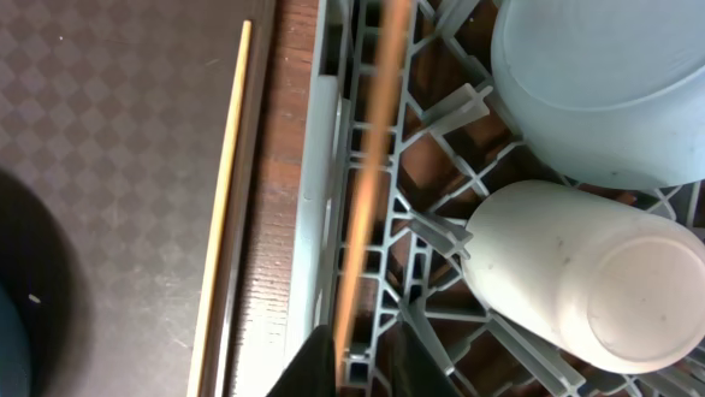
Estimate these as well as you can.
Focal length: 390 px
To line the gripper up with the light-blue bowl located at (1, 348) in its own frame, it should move 17.8 centimeters left and 7.1 centimeters down.
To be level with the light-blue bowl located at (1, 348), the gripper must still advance 7.6 centimeters.
